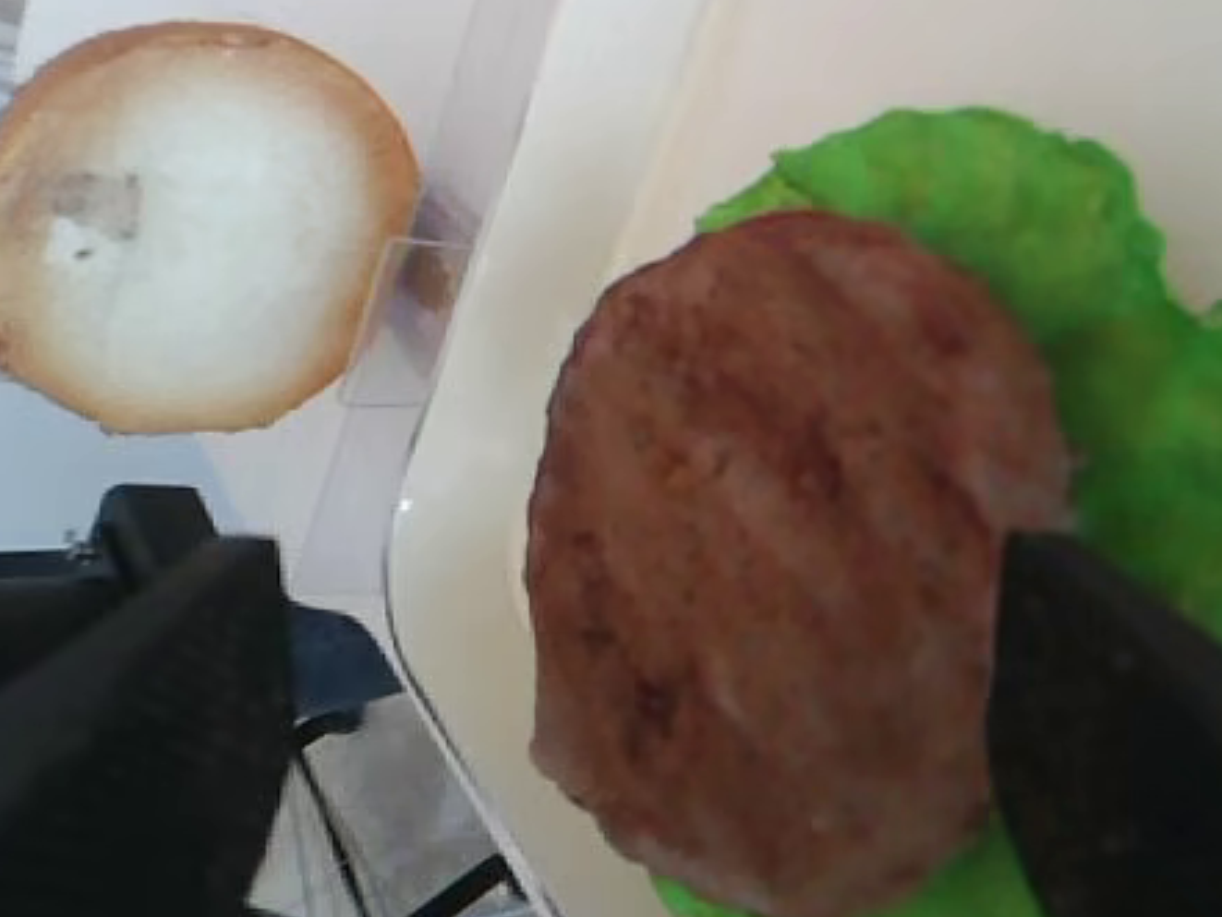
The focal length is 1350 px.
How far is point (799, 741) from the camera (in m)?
0.15
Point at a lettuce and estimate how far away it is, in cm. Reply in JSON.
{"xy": [1179, 422], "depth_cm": 14.8}
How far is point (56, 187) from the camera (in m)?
0.27
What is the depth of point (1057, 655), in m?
0.10
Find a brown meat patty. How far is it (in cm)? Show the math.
Location: (785, 727)
Edges: (695, 890), (867, 222)
Size in pixels = √((867 − 695)² + (890 − 222)²) = 690 px
Real size ≈ 8.2 cm
Depth = focal length × real size / size in pixels = 1350 × 8.2 / 690 = 16.0 cm
